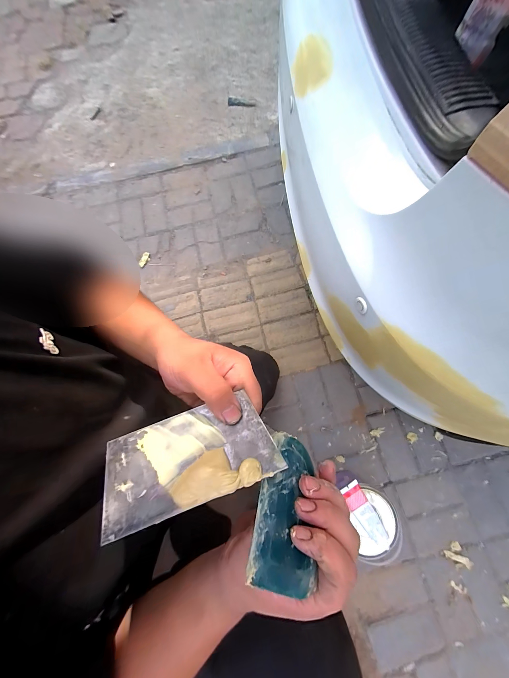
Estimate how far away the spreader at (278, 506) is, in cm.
19.5
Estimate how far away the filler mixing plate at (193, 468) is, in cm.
20.0
